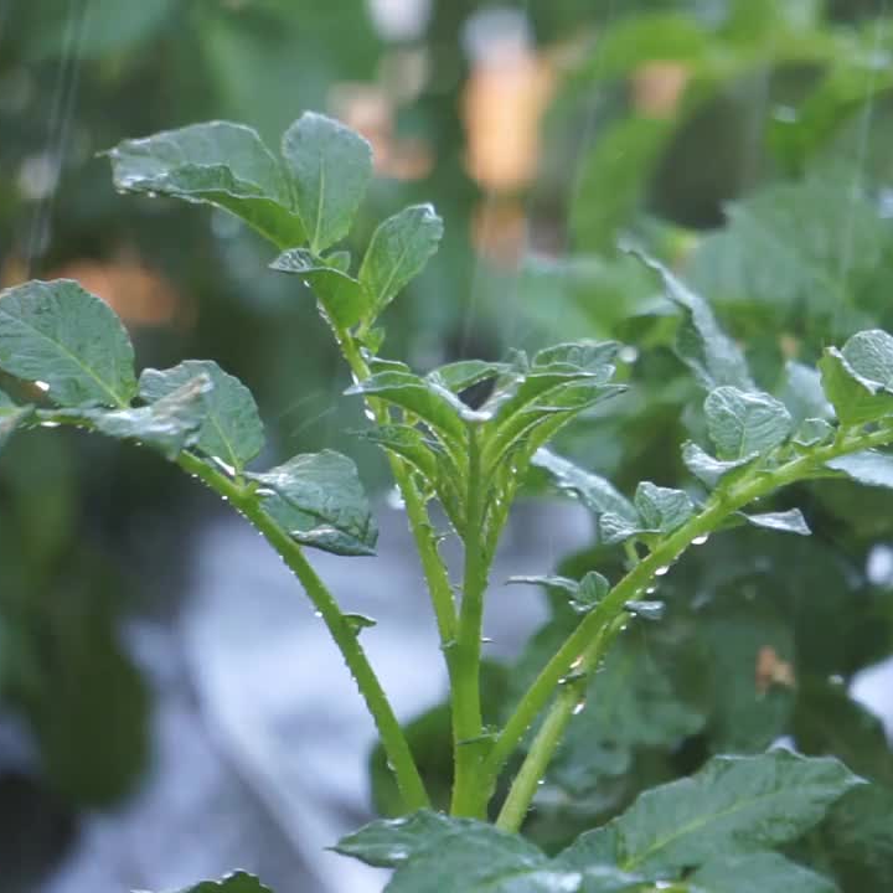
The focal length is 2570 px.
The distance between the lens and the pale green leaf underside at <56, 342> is 69.9 centimeters.
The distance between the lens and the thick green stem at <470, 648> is 72.9 centimeters.
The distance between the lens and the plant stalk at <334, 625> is 72.5 centimeters.
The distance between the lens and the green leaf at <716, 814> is 68.0 centimeters.
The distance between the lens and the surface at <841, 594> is 91.5 centimeters.
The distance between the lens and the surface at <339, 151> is 73.5 centimeters.
